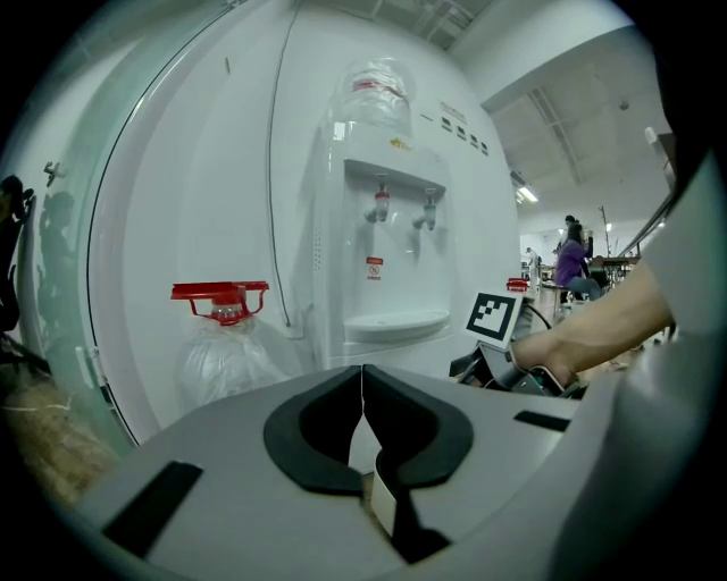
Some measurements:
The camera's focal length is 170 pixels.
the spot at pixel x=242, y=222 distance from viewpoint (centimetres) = 42.5
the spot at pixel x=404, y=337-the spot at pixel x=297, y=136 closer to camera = spot at pixel x=404, y=337
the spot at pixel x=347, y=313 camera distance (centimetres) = 28.5
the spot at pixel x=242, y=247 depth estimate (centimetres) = 43.1
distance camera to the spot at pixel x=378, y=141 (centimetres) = 27.5
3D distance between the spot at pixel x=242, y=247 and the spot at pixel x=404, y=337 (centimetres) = 49.0
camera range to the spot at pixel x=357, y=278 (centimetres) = 30.5
